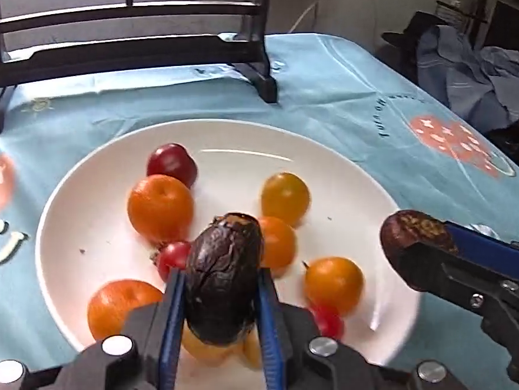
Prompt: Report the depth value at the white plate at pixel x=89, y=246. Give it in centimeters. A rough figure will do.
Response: The white plate at pixel x=89, y=246 sits 24 cm from the camera.

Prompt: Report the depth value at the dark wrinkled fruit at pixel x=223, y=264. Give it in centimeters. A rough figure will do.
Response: The dark wrinkled fruit at pixel x=223, y=264 sits 11 cm from the camera.

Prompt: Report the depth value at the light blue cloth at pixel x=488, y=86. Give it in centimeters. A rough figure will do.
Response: The light blue cloth at pixel x=488, y=86 sits 85 cm from the camera.

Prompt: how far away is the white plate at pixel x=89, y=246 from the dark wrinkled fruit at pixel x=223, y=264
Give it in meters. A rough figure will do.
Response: From the dark wrinkled fruit at pixel x=223, y=264 to the white plate at pixel x=89, y=246 it is 0.16 m.

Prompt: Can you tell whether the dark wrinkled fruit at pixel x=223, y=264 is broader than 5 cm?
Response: No

